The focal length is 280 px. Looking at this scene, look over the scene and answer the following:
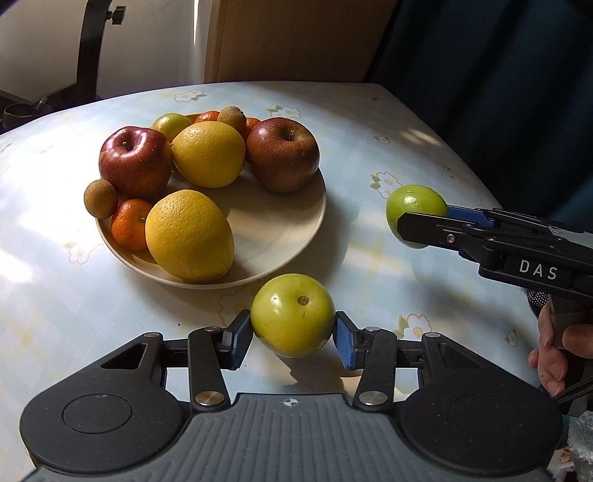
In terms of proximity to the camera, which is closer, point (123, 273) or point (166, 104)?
point (123, 273)

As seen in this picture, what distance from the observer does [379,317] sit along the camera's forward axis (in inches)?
8.48

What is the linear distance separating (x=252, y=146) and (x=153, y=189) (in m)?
0.086

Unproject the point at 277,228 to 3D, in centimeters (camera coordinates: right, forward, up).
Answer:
(-1.2, 23.2, 1.9)

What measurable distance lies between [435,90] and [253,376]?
59.3cm

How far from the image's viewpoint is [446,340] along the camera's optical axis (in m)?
0.087

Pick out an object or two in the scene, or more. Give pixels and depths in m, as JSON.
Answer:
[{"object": "yellow-green apple", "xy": [293, 319], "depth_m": 0.128}, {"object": "table", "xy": [371, 148], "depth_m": 0.339}, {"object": "cream plate", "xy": [297, 230], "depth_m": 0.224}]

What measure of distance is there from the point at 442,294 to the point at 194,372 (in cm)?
24.4

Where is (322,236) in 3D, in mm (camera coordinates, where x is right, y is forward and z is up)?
(27, 245, 13)

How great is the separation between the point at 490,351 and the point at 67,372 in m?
0.374

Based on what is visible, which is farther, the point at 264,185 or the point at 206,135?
the point at 264,185

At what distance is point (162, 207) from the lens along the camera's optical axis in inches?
6.12

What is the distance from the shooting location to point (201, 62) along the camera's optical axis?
48.3 centimetres

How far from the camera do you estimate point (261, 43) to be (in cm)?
35.9

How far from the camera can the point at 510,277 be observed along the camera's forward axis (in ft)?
0.358

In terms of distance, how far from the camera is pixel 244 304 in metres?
0.197

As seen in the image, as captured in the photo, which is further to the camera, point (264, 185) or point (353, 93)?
point (353, 93)

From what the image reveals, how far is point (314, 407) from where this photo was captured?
0.058 m
